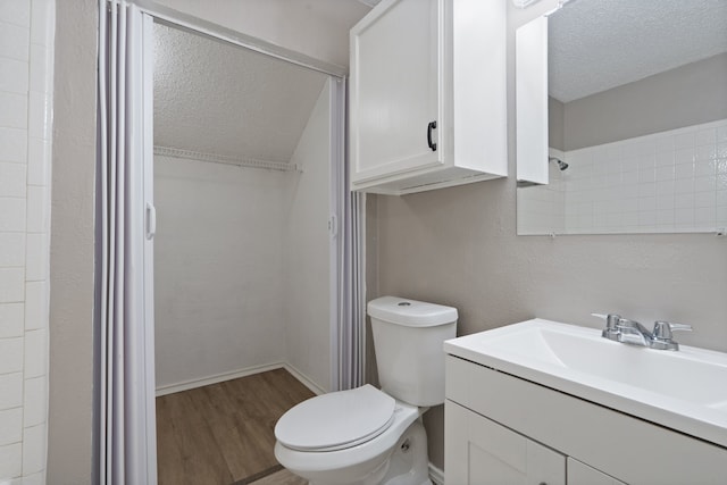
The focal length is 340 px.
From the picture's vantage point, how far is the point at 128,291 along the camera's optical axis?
118 centimetres

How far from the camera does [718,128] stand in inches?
32.9

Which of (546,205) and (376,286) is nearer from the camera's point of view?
(546,205)

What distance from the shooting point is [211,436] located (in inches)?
75.6

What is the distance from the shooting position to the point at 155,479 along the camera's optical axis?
47.9 inches

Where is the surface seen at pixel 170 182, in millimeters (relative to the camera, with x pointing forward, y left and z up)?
(2471, 1399, 437)

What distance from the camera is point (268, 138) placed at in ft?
8.48

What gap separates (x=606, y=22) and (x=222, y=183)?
2.47 m

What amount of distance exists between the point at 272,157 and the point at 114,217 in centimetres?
171

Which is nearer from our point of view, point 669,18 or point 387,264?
point 669,18

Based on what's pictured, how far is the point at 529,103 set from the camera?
1.20 m

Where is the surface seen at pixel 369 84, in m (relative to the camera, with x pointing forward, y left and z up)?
(1.40, -0.03, 0.65)

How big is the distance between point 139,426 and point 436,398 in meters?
1.08

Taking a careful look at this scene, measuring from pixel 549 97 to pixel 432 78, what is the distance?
418 mm

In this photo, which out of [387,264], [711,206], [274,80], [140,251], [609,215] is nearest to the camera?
[711,206]

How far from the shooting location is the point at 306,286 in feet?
8.37

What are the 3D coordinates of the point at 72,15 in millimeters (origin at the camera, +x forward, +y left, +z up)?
(1100, 942, 735)

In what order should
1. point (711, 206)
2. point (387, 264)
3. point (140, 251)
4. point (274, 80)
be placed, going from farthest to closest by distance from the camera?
point (274, 80), point (387, 264), point (140, 251), point (711, 206)

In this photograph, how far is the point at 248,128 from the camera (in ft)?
8.09

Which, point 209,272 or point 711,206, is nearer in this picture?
point 711,206

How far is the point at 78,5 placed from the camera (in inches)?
43.6

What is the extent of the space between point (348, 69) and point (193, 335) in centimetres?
213

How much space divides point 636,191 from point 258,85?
2133 millimetres
